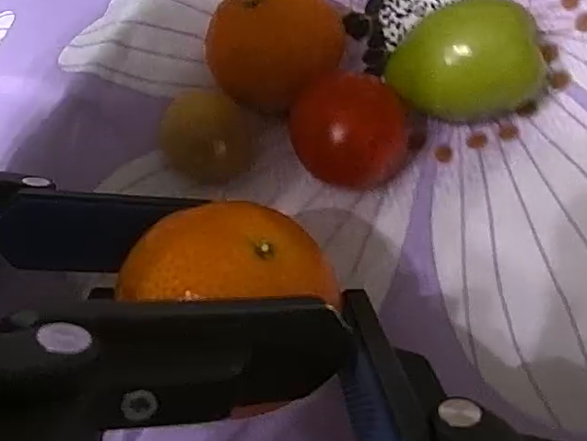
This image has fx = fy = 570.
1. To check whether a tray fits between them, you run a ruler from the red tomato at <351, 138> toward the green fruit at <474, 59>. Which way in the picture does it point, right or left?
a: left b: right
b
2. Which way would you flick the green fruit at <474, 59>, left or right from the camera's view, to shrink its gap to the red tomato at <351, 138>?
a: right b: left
b
